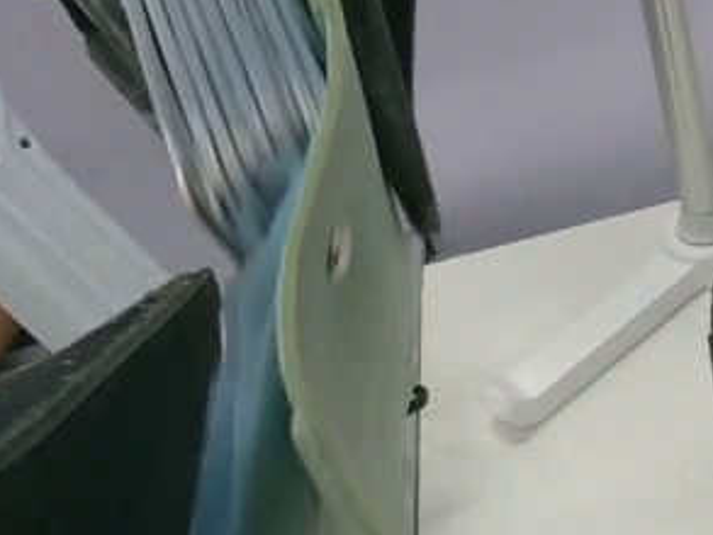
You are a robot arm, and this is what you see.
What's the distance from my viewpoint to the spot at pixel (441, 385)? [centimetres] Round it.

68 centimetres

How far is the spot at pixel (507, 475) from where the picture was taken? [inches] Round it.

24 inches

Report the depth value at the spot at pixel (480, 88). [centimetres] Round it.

75 centimetres

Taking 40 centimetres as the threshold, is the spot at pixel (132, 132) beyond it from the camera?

Yes

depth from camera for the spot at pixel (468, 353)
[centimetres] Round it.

70 centimetres

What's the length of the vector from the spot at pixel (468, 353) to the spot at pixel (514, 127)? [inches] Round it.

7 inches

